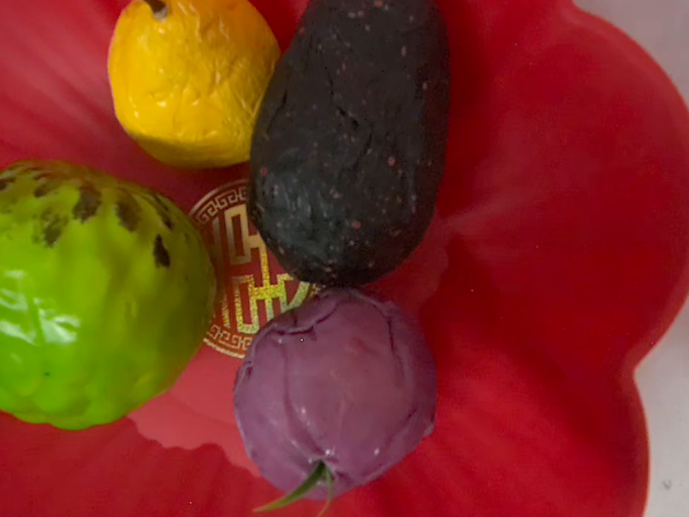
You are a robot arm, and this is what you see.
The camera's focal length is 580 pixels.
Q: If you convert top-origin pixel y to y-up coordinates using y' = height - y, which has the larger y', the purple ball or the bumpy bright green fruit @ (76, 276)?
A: The bumpy bright green fruit
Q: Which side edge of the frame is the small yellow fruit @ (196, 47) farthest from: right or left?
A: Right
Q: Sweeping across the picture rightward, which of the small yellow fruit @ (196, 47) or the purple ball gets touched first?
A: The small yellow fruit
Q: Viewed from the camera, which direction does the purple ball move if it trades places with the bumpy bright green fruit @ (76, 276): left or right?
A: Left
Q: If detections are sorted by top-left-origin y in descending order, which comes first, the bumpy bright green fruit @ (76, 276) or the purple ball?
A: The purple ball
